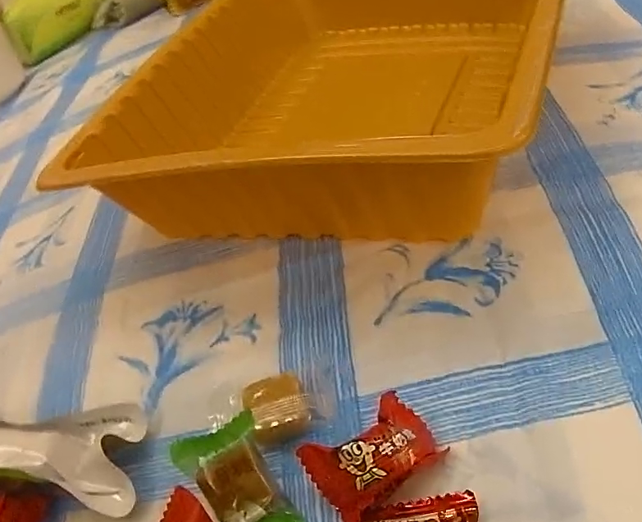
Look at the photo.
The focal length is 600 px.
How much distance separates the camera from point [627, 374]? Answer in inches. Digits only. 7.1
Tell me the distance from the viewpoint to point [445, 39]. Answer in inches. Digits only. 15.1
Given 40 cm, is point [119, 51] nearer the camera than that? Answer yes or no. no
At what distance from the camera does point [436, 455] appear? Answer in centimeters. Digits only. 17.5
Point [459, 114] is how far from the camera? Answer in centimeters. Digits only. 31.2
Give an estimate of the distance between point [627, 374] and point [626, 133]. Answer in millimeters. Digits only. 143
